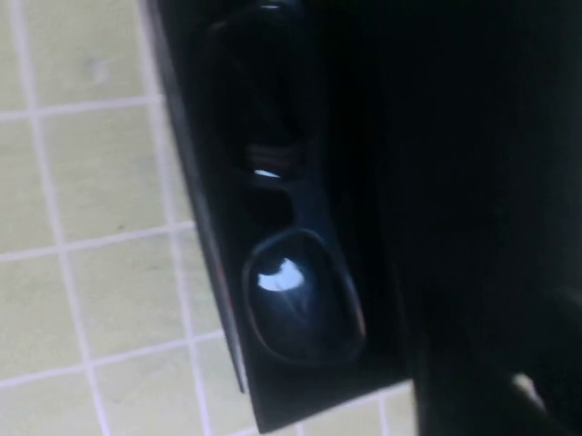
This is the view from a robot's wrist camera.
Question: What's the as-the-crow-flies distance from pixel <406, 143> to pixel <116, 153> (cm)? Number only.
Answer: 10.0

Question: What's the as-the-crow-flies distance from pixel <343, 24> to pixel <128, 171> (cm)? Number only.
Answer: 8.9

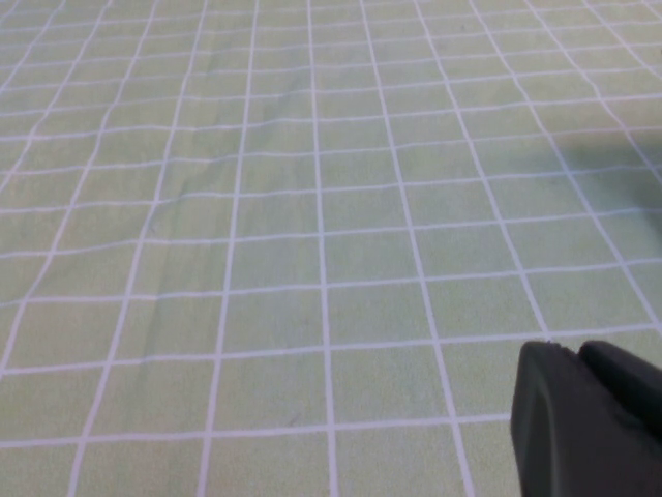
Question: What's the as-the-crow-flies distance from pixel <100, 134> to pixel <567, 297> (cm)? Number only.
Answer: 31.0

Question: What's the as-the-crow-flies distance from pixel <518, 346> to pixel <379, 416> (cm)? Number only.
Answer: 7.1

